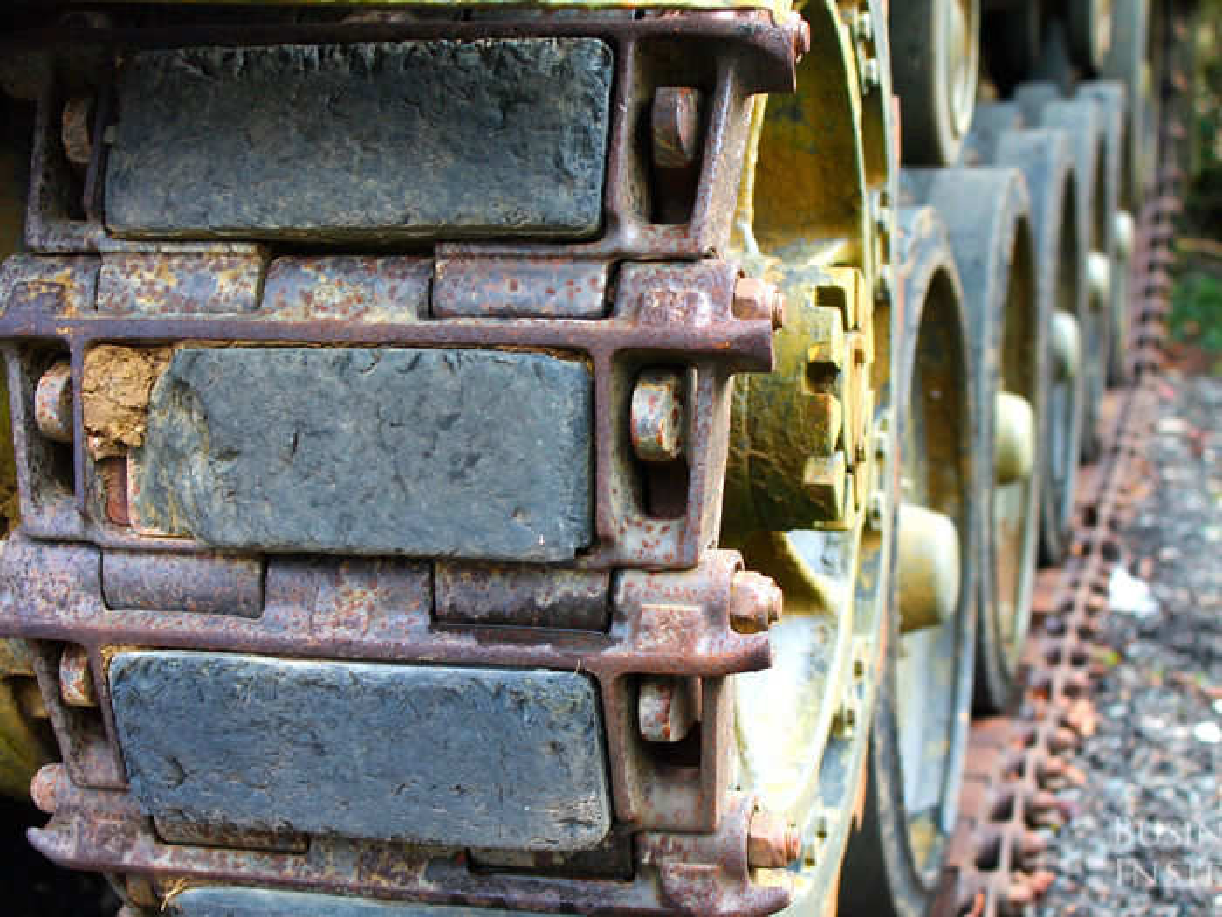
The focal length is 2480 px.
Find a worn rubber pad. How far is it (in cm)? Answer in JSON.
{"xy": [363, 140], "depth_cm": 133.9}
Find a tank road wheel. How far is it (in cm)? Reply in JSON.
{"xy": [999, 400], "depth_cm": 260.7}
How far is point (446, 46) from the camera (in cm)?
132.5
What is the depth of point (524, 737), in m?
1.36
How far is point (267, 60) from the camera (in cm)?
134.5
